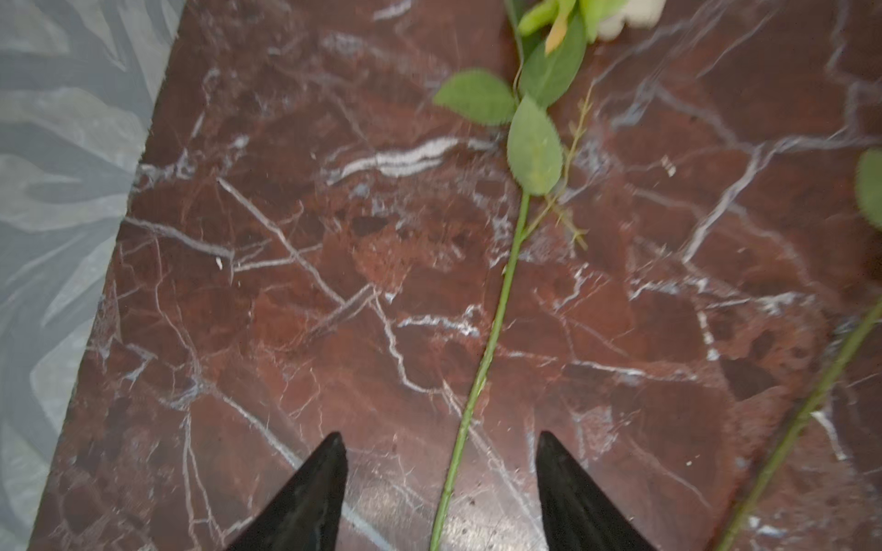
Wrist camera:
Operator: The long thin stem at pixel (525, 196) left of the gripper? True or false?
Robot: False
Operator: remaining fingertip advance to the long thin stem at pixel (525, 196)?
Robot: 14.3 centimeters
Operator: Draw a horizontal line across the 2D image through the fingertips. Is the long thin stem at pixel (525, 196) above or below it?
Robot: Above
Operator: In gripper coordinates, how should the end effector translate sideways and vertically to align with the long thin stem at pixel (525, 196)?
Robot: 6.0 centimeters right and 3.9 centimeters up
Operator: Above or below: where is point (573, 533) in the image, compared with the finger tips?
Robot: Below
